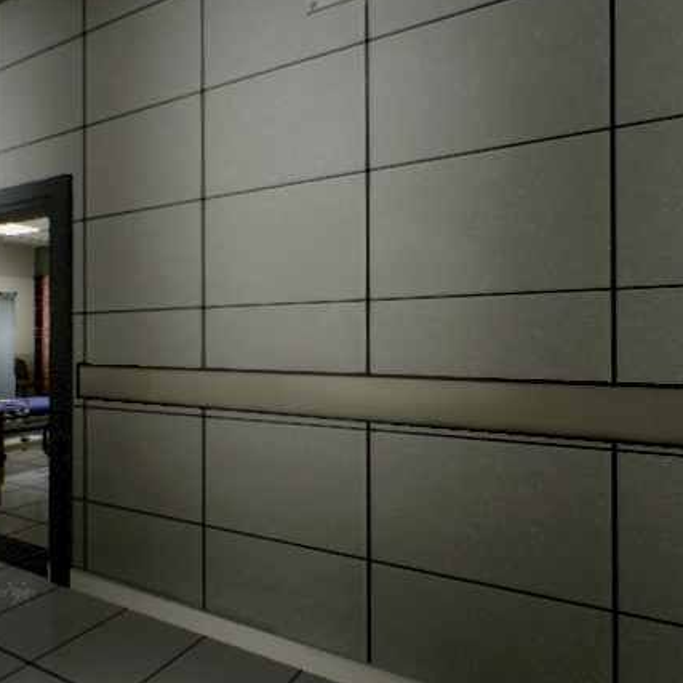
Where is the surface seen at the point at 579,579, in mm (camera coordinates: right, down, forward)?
(740, 741, 1601)

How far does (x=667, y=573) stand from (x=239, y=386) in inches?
63.0

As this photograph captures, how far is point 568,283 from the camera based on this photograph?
5.28ft

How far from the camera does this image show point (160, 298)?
243cm

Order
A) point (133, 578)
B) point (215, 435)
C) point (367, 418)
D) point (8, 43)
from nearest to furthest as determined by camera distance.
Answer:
1. point (367, 418)
2. point (215, 435)
3. point (133, 578)
4. point (8, 43)

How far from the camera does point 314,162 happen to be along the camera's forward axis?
2033 mm

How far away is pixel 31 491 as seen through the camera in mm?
4401

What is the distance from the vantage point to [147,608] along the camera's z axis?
96.1 inches

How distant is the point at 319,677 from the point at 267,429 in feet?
3.20

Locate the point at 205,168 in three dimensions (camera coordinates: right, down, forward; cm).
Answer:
(-61, -78, 229)

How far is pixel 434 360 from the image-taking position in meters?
1.81

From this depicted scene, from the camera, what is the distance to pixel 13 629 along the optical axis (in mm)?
2318

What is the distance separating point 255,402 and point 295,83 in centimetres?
131

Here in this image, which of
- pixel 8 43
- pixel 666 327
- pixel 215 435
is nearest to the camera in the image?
pixel 666 327

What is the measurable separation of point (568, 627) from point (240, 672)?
1252mm

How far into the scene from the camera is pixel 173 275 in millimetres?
2386

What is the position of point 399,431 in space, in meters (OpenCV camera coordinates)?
(0.21, 0.33, 1.87)

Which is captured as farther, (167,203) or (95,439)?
(95,439)

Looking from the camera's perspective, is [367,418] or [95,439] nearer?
[367,418]

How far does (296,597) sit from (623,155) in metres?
1.97

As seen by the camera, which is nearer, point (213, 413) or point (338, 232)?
point (338, 232)

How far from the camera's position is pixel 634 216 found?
60.2 inches

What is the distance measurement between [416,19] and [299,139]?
23.6 inches
